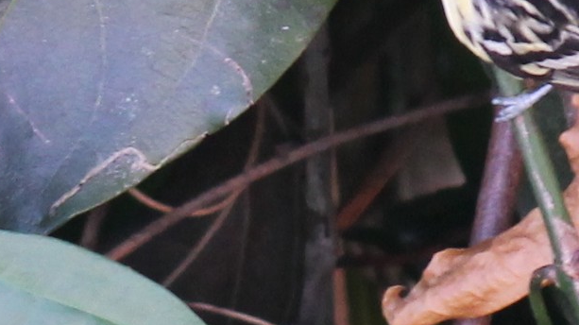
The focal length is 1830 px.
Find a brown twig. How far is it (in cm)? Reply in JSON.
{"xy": [290, 162], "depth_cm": 36.8}
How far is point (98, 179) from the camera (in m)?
0.32
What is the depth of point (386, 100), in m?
0.44
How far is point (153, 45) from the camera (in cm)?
32.9
